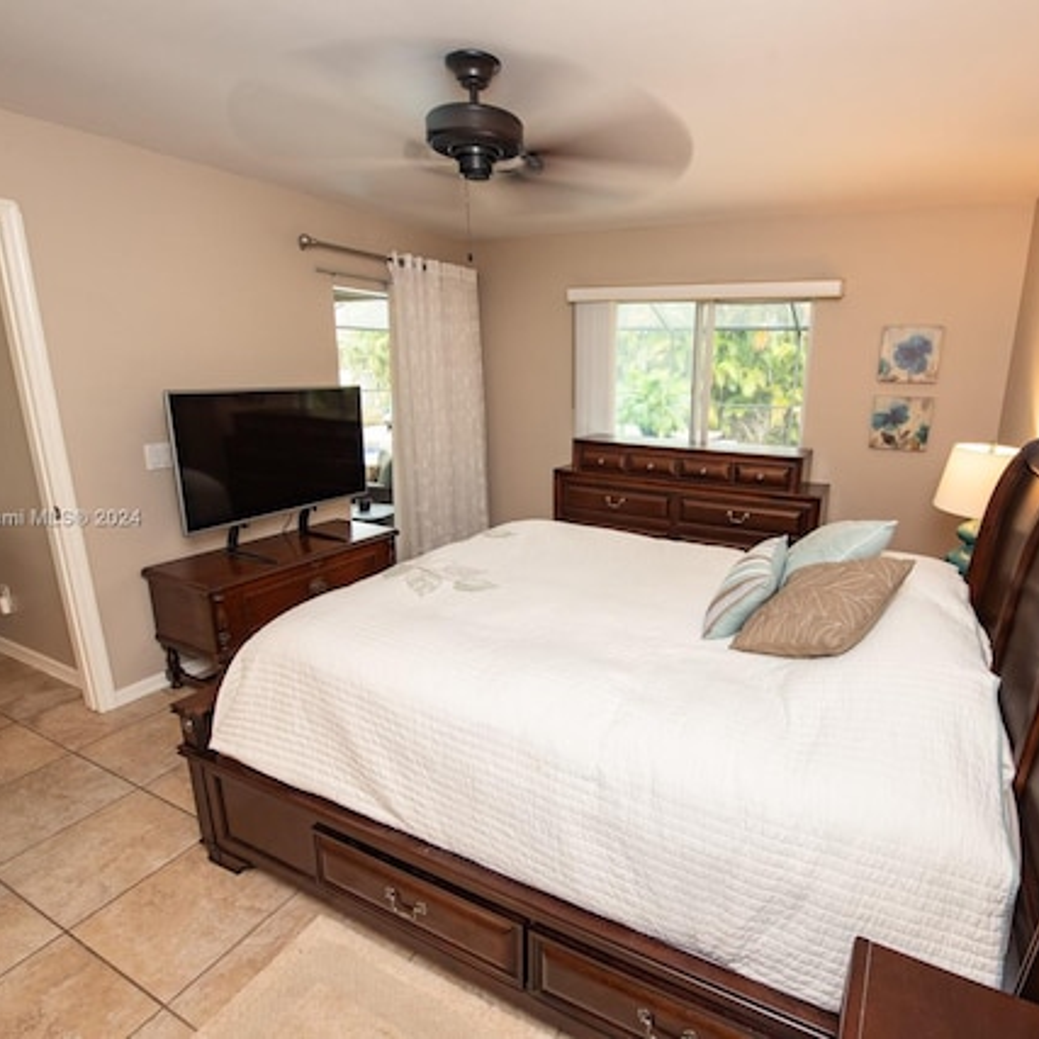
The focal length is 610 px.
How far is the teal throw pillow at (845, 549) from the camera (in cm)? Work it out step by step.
Opposite edges: (786, 558), (897, 527)
Actual size ~ 36.1 cm
Size in the image = sqrt((897 - 786)**2 + (558 - 527)**2) = 115 px
Depth = focal length * actual size / size in the image = 610 * 36.1 / 115 = 191.5 cm
